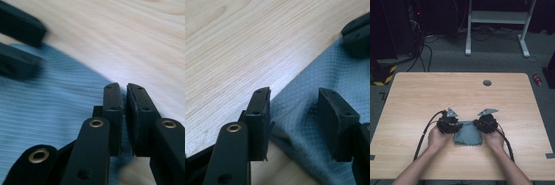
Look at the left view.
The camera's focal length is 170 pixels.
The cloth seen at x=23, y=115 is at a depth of 5 in.
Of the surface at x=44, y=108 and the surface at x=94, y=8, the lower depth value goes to the surface at x=44, y=108.
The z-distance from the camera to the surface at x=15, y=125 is 5 in.
